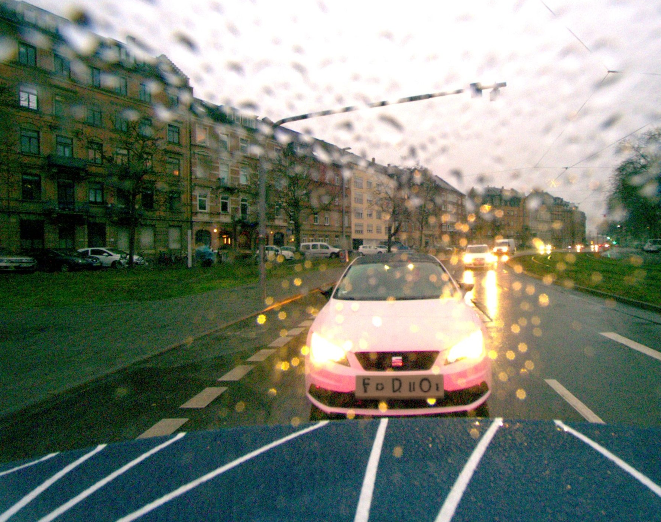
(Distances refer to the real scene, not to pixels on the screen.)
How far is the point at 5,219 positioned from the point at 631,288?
3901 cm

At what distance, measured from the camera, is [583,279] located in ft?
40.8

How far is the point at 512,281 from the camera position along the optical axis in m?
13.5

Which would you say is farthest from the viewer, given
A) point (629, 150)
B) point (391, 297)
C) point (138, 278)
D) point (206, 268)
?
point (629, 150)

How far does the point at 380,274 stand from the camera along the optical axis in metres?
4.40

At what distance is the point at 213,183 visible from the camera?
40663mm

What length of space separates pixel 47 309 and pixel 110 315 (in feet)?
7.34

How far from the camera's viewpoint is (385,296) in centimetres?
568

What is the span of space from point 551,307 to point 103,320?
10.5m

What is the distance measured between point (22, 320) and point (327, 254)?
93.1ft

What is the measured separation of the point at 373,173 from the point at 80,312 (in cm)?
5792

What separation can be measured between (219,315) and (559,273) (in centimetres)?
1471

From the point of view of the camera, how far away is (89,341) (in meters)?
6.87

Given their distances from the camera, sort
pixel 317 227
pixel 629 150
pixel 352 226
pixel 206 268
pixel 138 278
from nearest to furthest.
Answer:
pixel 138 278, pixel 206 268, pixel 629 150, pixel 317 227, pixel 352 226

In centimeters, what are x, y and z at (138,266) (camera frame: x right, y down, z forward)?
(-1069, 26, 2171)

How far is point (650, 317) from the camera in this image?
610 cm

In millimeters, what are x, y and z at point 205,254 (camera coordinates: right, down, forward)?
(-7801, -477, 23883)

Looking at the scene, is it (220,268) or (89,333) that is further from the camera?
(220,268)

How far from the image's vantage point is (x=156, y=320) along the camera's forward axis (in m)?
8.49

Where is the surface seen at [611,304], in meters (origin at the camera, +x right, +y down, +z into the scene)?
(7.05, 1.11, 7.42)

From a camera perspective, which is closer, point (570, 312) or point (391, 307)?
point (391, 307)

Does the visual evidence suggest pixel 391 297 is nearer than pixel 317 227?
Yes

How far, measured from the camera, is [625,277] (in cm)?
1244
